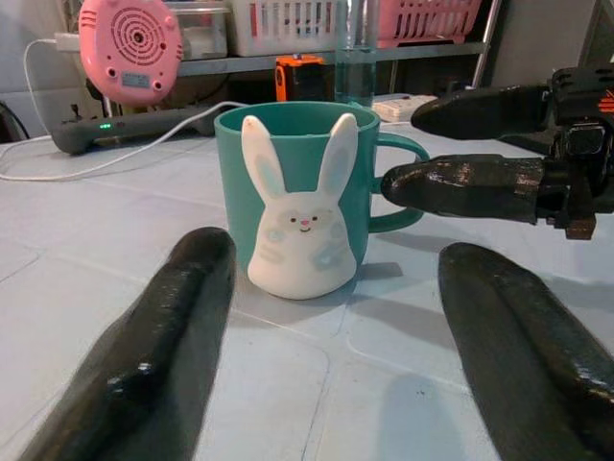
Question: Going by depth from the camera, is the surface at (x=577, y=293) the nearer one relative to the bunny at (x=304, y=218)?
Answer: no

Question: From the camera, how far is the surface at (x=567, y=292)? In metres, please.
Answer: approximately 0.222 m

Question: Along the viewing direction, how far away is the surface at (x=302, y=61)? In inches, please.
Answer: approximately 22.0 in

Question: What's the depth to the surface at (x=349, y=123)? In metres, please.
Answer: approximately 0.161 m

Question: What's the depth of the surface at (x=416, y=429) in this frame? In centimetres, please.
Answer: approximately 15.0 cm

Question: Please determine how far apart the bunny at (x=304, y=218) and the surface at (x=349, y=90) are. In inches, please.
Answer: approximately 20.6 in

